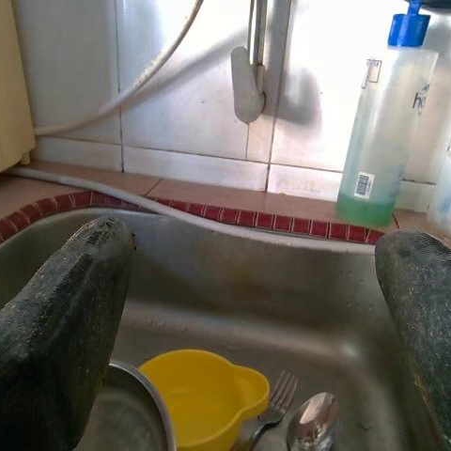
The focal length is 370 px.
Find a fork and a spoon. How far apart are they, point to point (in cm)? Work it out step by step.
Fork: at (282, 392), depth ≈ 38.5 cm
Spoon: at (314, 423), depth ≈ 35.2 cm
Gap across the image ≈ 2.9 cm
Depth gap = 38.5 − 35.2 = 3.3 cm
Distance = √(gap across the image² + depth gap²) = √(2.9² + 3.3²) = 4.4 cm
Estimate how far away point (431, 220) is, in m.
0.401
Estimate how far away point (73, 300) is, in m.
0.065
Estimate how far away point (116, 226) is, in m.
0.088
